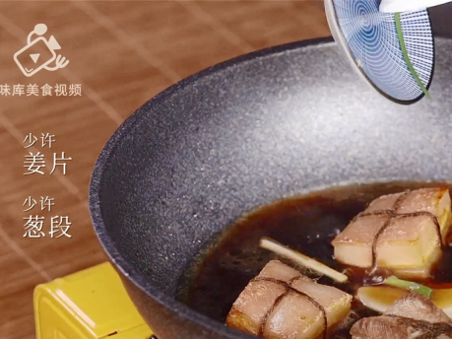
**Question:** Need the farther of the braised pork belly cube at (415, 335) and point (101, 11) from the camera.
**Answer:** point (101, 11)

**Question:** Now find how far the green onion piece at (408, 55) is from point (101, 11).
**Answer:** roughly 0.443m

**Question:** How far from the camera would you say the green onion piece at (408, 55) is?
**Answer:** roughly 0.794m

**Question:** Given 2m, is point (321, 130) nearer the camera than that?
**Answer:** yes

**Question:** Tell me if point (314, 58) is beyond 1.7m from the camera.
**Answer:** no

